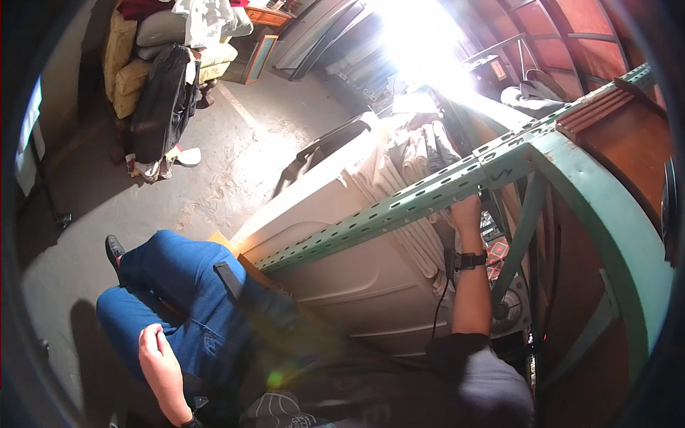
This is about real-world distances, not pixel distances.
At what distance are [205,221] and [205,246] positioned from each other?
829mm

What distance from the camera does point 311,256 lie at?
524 millimetres

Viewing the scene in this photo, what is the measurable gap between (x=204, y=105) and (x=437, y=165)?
6.097ft

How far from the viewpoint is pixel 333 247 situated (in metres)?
0.474

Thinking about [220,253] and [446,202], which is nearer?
[446,202]

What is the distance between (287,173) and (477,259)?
1.699m

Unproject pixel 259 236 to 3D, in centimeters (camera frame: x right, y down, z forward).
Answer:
(-26.4, 7.8, 62.4)

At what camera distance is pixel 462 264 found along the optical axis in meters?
0.429

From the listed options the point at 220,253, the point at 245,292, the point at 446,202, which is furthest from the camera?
the point at 220,253

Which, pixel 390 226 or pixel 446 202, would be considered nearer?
pixel 446 202

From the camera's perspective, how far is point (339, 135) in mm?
1709

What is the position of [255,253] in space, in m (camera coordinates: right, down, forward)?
(-0.304, 0.144, 0.680)

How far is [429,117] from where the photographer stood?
1.028m

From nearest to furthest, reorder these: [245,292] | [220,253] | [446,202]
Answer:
[446,202] → [245,292] → [220,253]

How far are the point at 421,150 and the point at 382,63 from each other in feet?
13.062

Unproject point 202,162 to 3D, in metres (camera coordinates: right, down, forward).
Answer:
(-0.975, -0.323, 1.224)

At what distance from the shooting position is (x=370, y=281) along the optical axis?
59.9cm

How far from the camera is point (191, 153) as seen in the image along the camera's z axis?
116.9 centimetres

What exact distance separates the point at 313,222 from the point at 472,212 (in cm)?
38.0

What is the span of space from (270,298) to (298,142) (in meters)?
2.003

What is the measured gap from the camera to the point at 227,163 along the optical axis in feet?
4.598

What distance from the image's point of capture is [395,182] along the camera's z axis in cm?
50.1
